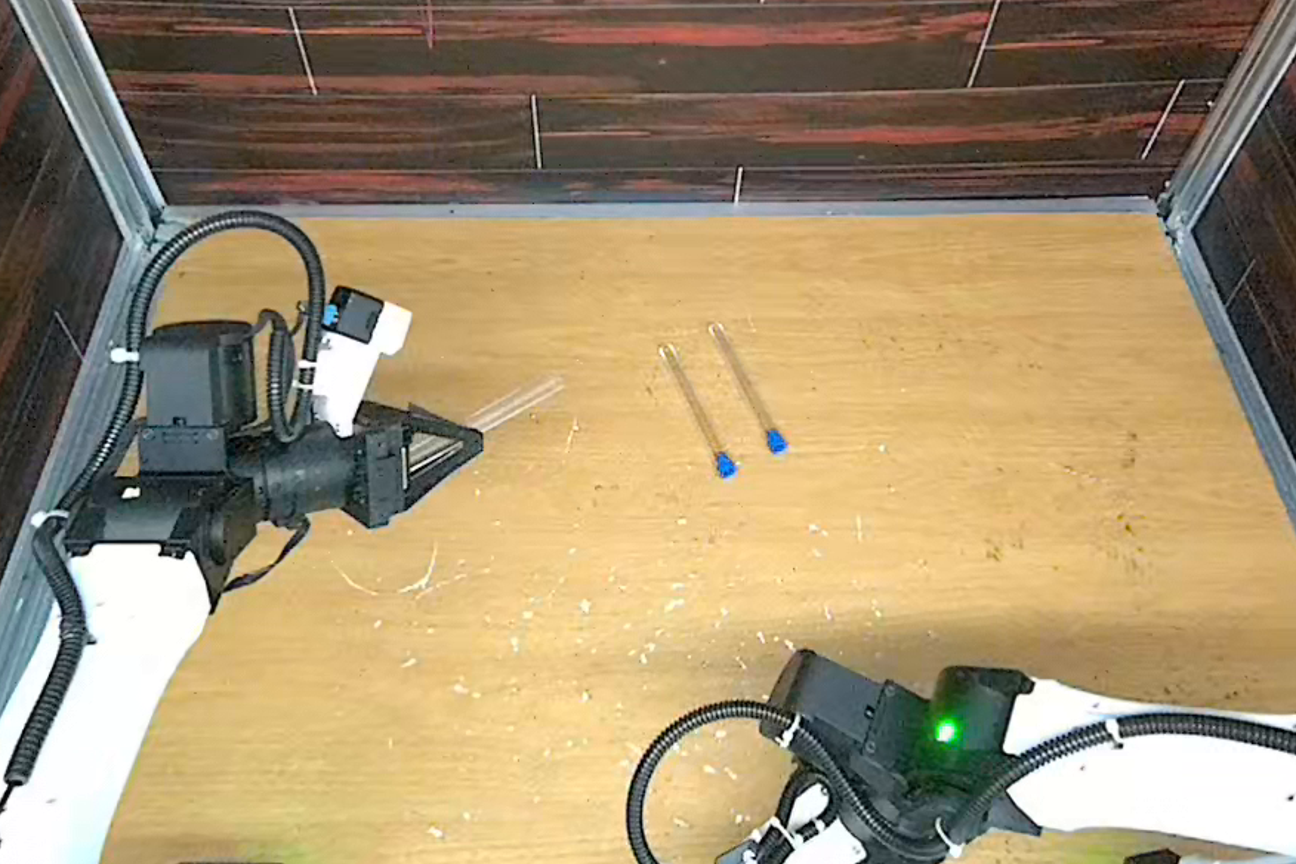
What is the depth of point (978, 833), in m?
0.573
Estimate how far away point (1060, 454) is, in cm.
102.6
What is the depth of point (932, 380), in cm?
109.5
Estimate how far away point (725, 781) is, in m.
0.837
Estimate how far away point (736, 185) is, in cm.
122.3
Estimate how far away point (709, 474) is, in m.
1.011
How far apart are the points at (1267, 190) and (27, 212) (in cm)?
122.5
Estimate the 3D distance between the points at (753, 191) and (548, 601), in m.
0.538
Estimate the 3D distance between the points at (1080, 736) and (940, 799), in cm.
8.4
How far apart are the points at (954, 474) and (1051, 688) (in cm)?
44.1
